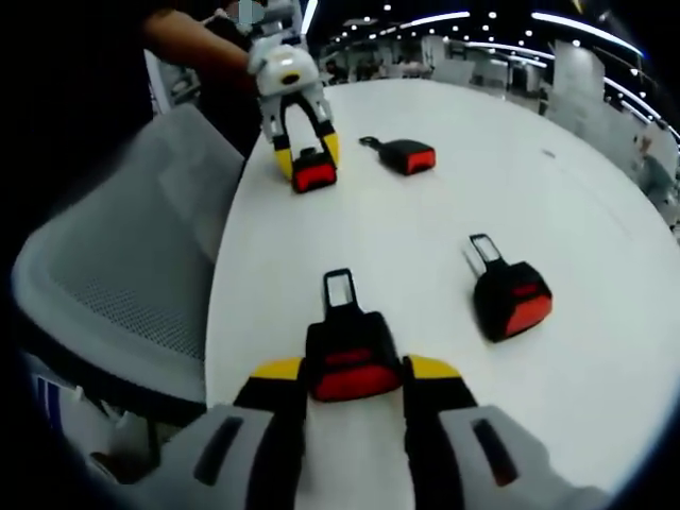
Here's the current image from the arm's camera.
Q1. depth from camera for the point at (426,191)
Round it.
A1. Around 9 in

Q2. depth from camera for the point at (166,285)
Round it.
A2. Around 6 in

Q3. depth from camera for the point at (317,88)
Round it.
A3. Around 9 in

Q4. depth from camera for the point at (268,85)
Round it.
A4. Around 8 in

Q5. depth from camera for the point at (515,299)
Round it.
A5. Around 4 in

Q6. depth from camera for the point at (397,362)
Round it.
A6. Around 4 in

